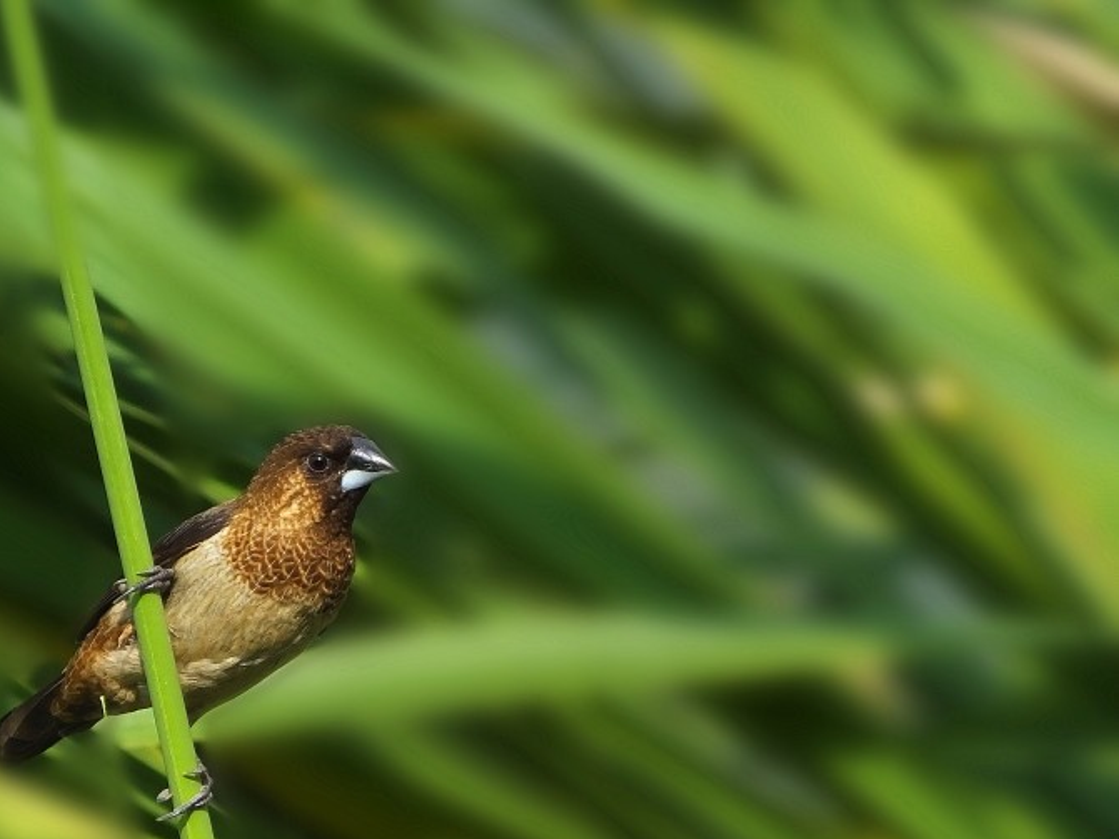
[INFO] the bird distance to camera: 62 cm
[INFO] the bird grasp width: 3 cm
